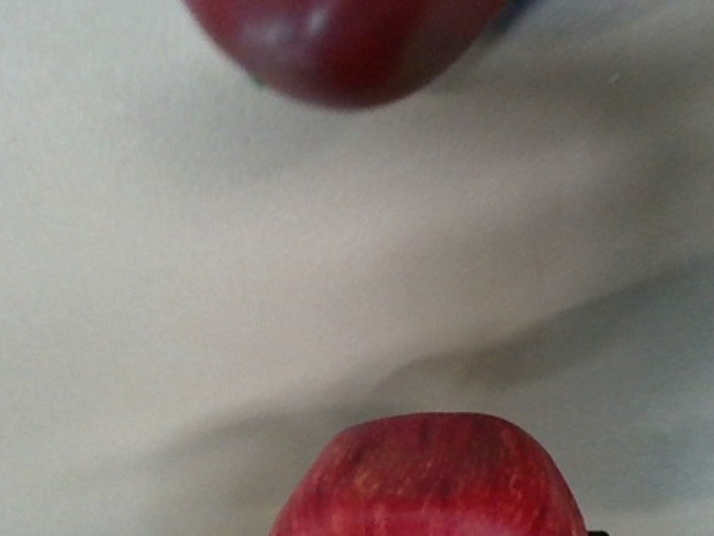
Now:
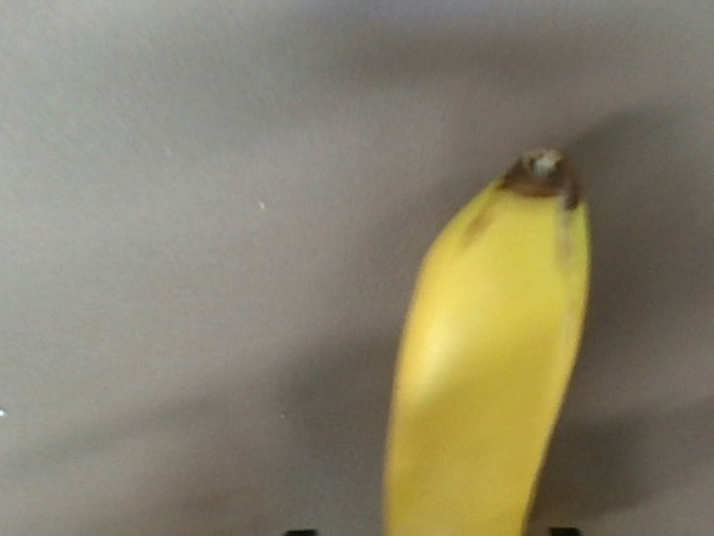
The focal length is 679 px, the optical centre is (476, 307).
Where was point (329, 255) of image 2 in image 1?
out of view
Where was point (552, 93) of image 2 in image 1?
out of view
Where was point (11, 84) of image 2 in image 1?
out of view
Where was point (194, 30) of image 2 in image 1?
out of view
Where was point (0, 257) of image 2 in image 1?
out of view
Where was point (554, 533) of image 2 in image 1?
on the gripper
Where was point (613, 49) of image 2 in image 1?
out of view
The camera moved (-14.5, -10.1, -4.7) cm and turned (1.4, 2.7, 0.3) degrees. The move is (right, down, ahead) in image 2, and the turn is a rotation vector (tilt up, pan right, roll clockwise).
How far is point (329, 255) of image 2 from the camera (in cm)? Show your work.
Match in image 1: out of view, so can't triangulate
Estimated depth ≈ 15.4 cm
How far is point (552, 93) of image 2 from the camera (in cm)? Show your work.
Match in image 1: out of view, so can't triangulate
Estimated depth ≈ 13.7 cm
